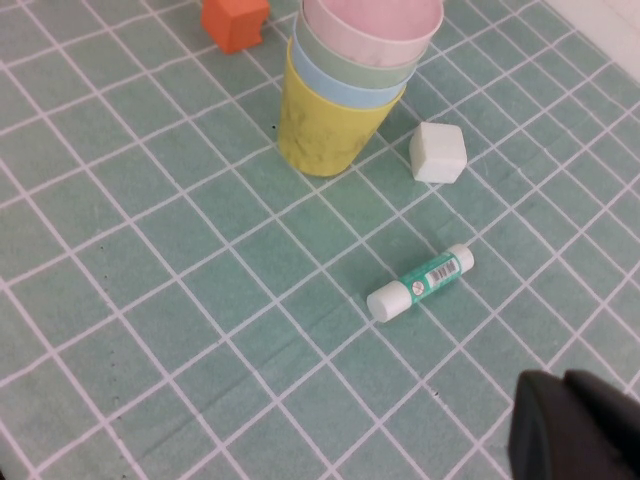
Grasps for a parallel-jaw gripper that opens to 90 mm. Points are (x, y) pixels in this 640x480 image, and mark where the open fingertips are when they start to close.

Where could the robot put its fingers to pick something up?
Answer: [[400, 262], [437, 310]]

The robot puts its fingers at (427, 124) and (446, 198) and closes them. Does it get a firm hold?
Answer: Yes

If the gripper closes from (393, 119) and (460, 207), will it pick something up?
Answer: Yes

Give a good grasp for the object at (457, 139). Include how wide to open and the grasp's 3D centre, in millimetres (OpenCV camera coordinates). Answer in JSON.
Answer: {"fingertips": [[415, 116], [440, 205]], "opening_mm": 84, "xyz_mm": [88, -69, 465]}

